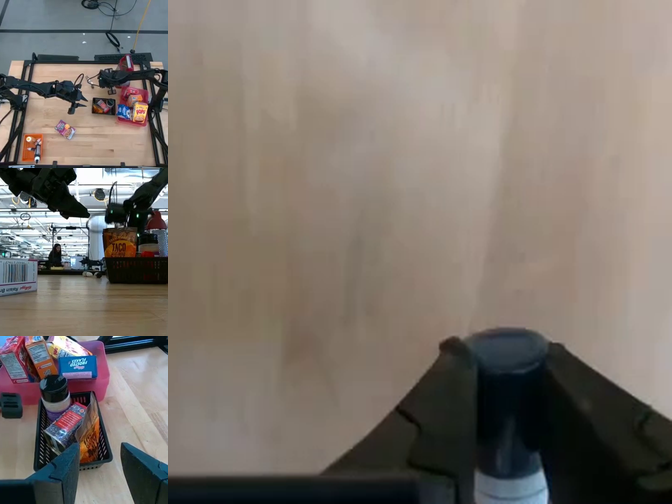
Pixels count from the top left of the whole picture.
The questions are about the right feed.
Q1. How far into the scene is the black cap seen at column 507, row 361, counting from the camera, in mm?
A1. Close to 91 millimeters.

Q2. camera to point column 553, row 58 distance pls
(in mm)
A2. Maybe 121 millimeters.

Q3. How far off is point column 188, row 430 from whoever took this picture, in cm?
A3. Depth: 10.9 centimeters.

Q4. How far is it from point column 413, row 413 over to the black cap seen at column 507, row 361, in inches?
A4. Looks like 1.0 inches.

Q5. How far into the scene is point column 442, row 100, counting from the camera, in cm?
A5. 11.4 centimeters.

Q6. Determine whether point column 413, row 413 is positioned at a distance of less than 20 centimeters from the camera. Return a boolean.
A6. true

